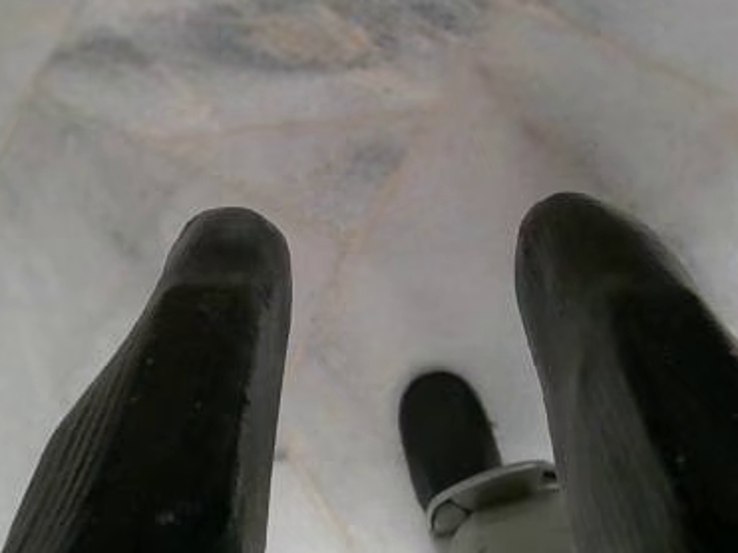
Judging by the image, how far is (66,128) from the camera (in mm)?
709

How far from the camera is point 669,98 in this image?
67.5 cm

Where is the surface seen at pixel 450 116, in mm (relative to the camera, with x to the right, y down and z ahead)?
(68, -133, 686)

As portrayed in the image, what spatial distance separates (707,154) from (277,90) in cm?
35.7

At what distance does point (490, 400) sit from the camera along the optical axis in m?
0.68

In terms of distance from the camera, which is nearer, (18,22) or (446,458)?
(446,458)

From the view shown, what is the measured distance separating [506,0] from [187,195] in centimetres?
31.5

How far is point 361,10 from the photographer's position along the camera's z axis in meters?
0.70

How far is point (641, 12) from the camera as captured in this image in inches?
26.77

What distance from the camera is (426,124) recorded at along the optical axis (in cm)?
68.7

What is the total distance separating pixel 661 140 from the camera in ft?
2.21

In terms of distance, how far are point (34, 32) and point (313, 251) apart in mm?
318

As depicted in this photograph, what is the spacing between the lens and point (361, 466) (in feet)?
2.23

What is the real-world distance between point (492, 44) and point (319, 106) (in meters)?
0.15

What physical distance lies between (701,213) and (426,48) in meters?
0.26

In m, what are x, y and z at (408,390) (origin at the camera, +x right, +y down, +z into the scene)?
(0.032, 0.091, 0.678)

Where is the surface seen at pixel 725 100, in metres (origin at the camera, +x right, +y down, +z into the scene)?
(0.290, -0.144, 0.673)

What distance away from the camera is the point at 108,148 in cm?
70.5

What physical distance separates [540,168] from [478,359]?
0.16 metres
